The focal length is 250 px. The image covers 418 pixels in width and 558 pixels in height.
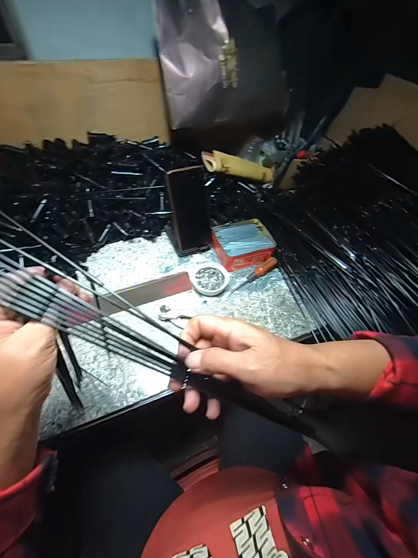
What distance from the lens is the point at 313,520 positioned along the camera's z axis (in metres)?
0.222

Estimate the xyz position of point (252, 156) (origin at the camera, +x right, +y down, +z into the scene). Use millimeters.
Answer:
(132, -369, 749)

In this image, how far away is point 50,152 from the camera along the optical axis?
0.593m

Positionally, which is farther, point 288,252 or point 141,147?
point 141,147

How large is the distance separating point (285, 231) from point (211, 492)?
0.523m

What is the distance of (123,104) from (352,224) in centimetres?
60.4

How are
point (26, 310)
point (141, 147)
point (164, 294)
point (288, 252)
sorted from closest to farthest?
1. point (26, 310)
2. point (164, 294)
3. point (288, 252)
4. point (141, 147)

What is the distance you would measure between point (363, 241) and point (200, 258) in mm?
353

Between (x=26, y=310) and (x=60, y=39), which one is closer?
(x=26, y=310)

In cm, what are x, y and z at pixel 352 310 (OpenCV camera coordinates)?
(27.9, 6.2, 48.1)

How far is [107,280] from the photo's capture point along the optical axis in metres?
0.510

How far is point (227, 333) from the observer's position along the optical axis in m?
0.216

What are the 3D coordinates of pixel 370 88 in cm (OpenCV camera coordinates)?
(44.1, -51.8, 67.5)

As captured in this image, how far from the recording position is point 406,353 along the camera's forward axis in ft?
0.757

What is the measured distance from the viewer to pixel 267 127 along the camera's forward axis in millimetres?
680

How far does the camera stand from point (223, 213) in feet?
2.024

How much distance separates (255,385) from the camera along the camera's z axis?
0.635 ft

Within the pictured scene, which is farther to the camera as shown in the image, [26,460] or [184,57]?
[184,57]

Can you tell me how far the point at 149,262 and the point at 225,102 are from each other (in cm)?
40.5

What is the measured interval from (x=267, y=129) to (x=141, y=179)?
375 millimetres

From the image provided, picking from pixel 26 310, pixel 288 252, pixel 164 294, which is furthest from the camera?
pixel 288 252

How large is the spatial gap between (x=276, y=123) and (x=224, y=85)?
196 mm

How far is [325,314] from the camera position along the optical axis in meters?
0.488
